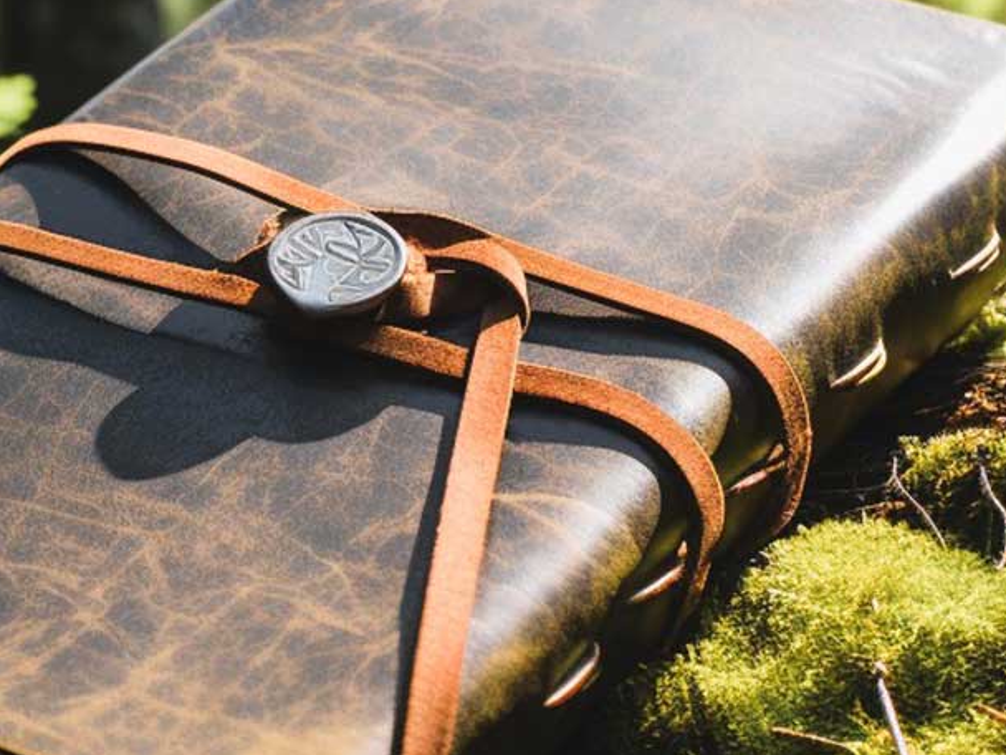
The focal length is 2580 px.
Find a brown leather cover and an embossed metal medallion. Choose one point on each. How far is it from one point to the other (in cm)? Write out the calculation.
Brown leather cover: at (275, 456), depth ~ 32.8 cm
Embossed metal medallion: at (338, 264), depth ~ 34.2 cm
Gap across the image ~ 2.7 cm
Depth gap = 34.2 - 32.8 = 1.4 cm
Distance = sqrt(gap across the image**2 + depth gap**2) = sqrt(2.7**2 + 1.4**2) = 3.0 cm
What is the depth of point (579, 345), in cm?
34.3
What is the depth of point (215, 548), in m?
0.317
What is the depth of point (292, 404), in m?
0.336
